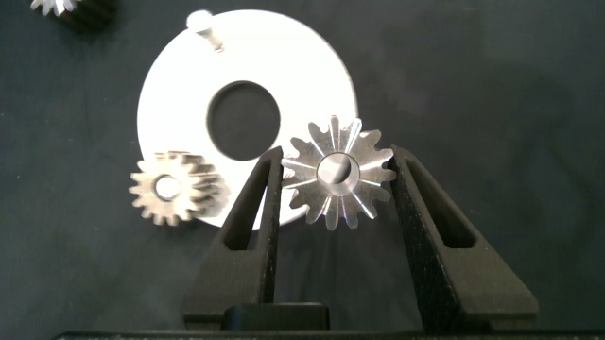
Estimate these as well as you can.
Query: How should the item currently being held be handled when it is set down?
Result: Lower it gently, keeping it level
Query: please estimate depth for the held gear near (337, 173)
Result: It's roughly 11.4 cm from the lens.
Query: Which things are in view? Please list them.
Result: Gears, a white disc, a pin, gripper fingers
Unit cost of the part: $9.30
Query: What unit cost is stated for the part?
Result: The stated unit cost is $9.30.
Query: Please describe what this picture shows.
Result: A dark gripper holds a metallic gear near a white disc with a central hole, with two other gears also visible on or near a dark surface.
